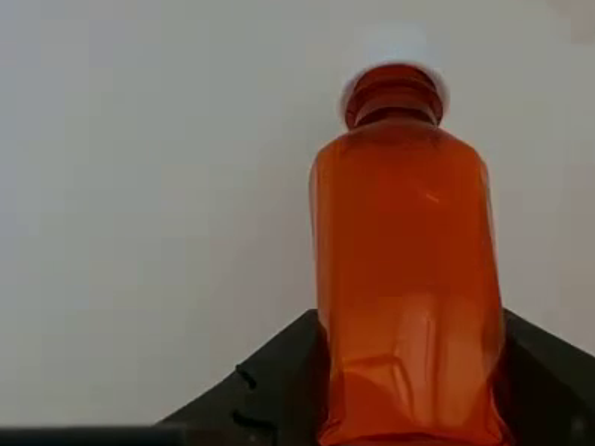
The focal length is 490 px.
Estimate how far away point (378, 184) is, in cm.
9.2
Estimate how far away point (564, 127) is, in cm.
20.5
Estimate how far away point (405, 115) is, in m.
0.11
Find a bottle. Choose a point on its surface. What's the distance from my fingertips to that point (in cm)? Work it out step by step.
Where the fingertips would meet: pixel (403, 327), depth: about 10.9 cm
Bottle: pixel (408, 300), depth: about 8.3 cm
Forward = object depth - fingertip depth = 8.3 - 10.9 = -2.6 cm
Right of the fingertips: about -0.2 cm
Down from the fingertips: about -0.9 cm
Straight-line distance = sqrt(forward^2 + right^2 + down^2) = sqrt((-2.6)^2 + (-0.2)^2 + (-0.9)^2) = 2.8 cm
